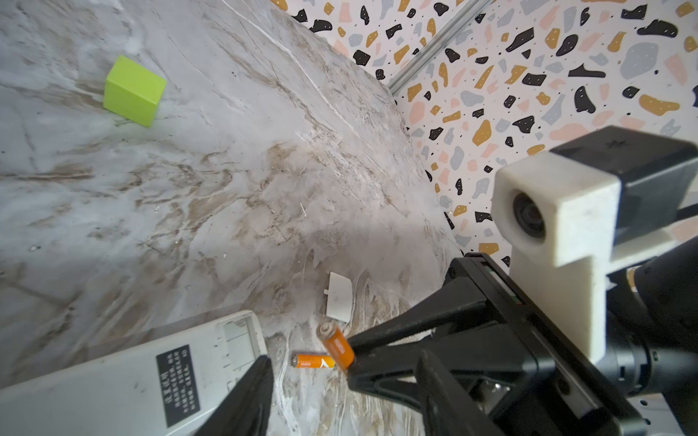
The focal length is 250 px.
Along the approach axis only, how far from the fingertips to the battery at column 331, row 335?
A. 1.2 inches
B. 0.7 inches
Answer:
B.
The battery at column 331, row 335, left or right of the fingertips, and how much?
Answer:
left 0.2 inches
